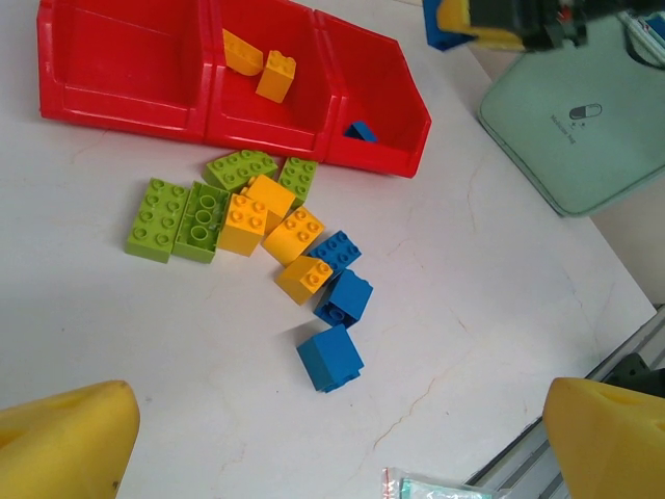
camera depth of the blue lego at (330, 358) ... 31 cm.
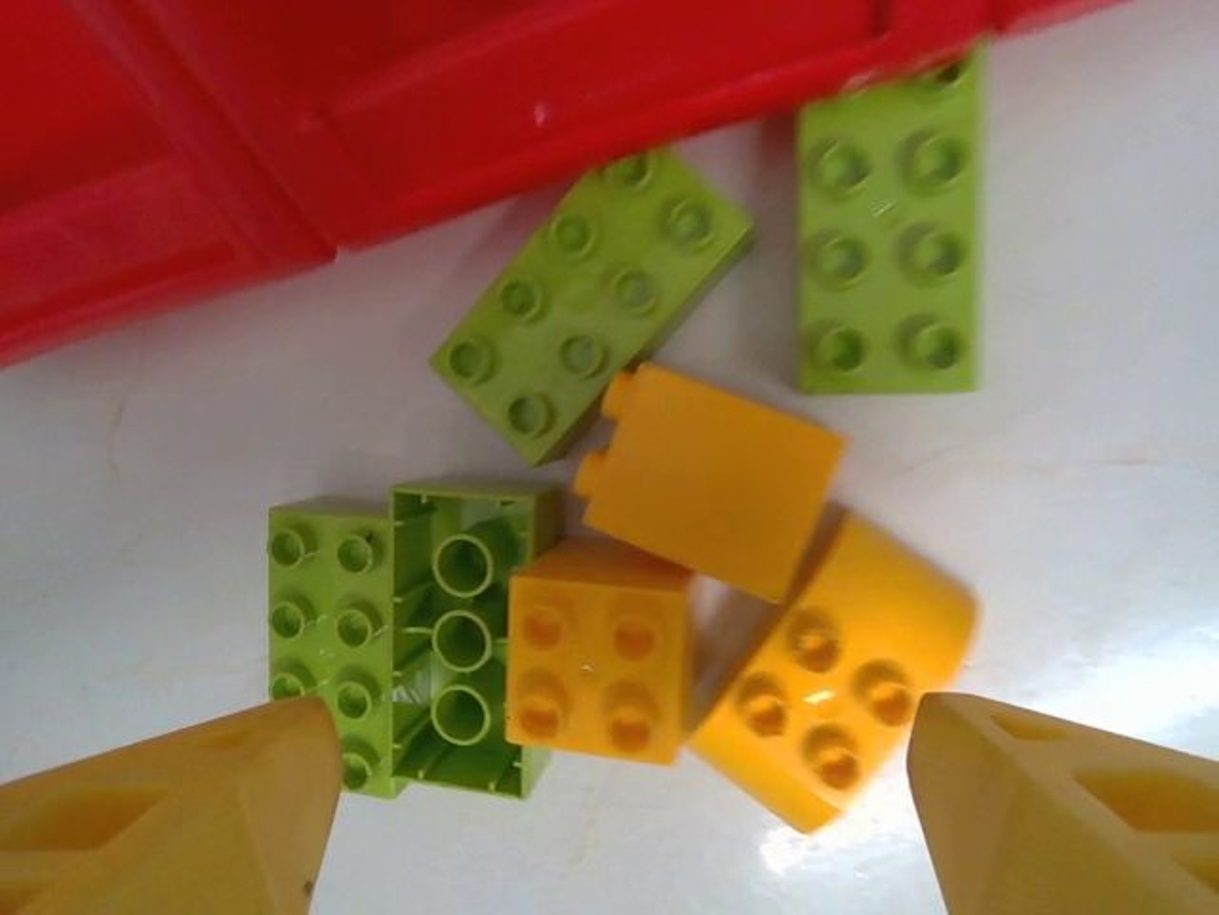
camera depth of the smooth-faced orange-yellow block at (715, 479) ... 13 cm.
